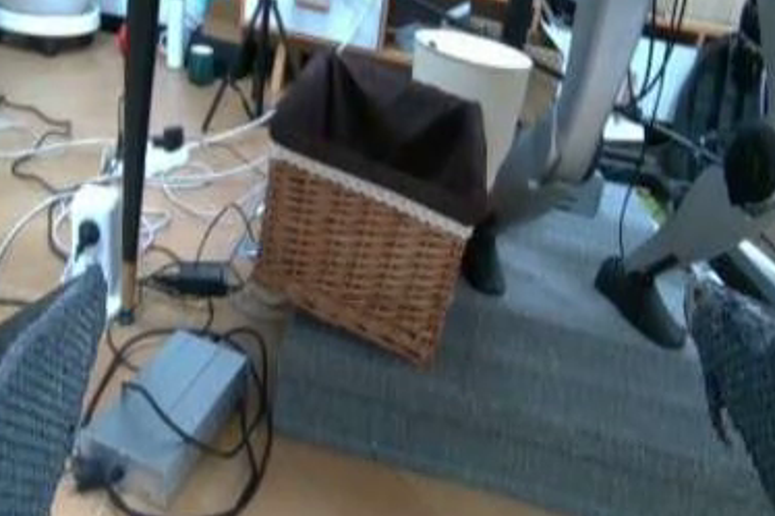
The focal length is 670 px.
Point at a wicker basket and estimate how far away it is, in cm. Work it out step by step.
Pixel: (367, 260)
Opposite edges: (265, 213), (450, 299)
Span in pixels = sqrt((450 - 265)**2 + (299 - 213)**2) = 204 px
Actual span ~ 28.8 cm
Distance from the camera = focal length * actual span / span in pixels = 670 * 28.8 / 204 = 94.6 cm
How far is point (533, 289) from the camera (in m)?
1.27
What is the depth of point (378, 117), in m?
1.30
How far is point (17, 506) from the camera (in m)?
0.09
